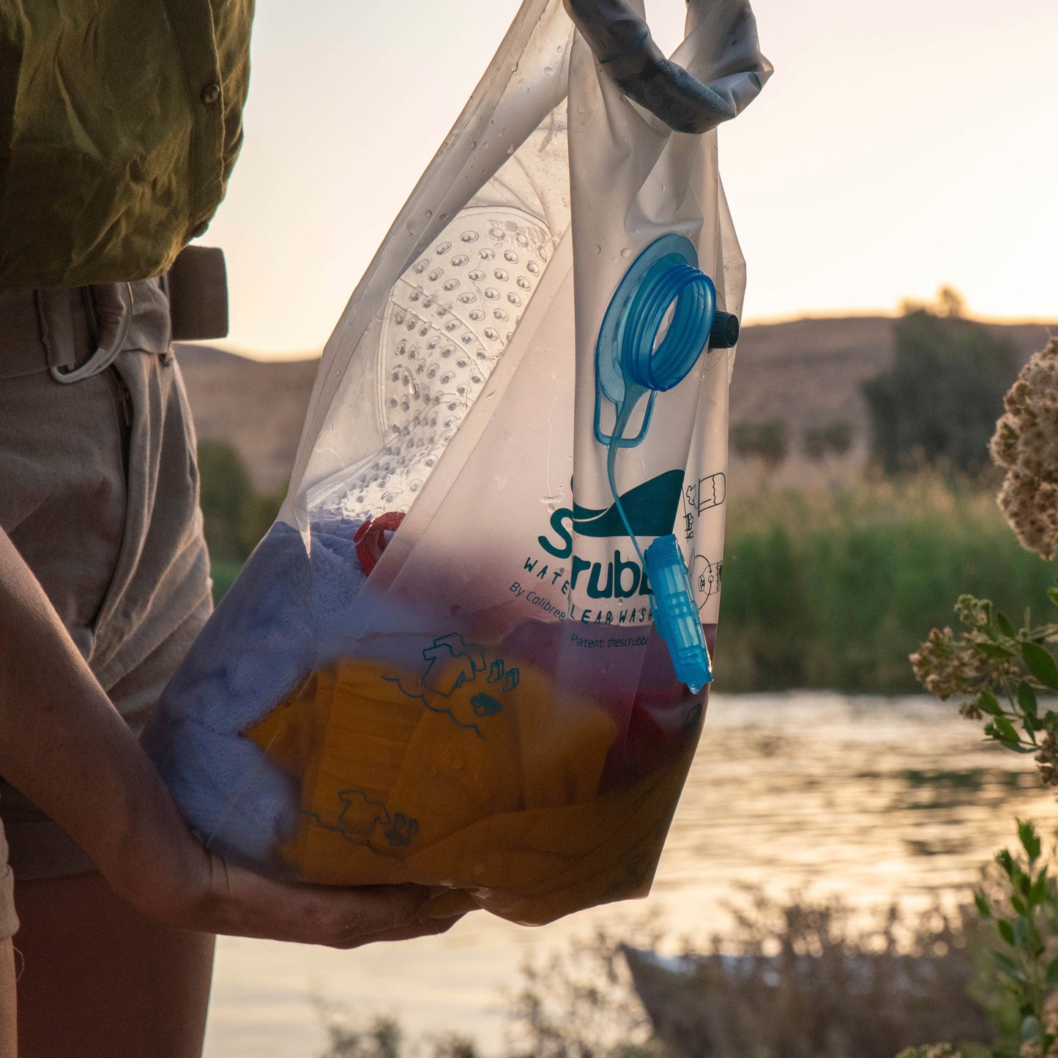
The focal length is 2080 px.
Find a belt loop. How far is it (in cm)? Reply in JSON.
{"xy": [56, 327], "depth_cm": 112.9}
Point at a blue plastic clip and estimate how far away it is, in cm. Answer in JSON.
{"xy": [678, 613], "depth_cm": 106.9}
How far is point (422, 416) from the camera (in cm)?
119.2
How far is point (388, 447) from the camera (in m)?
1.191
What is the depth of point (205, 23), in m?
1.077
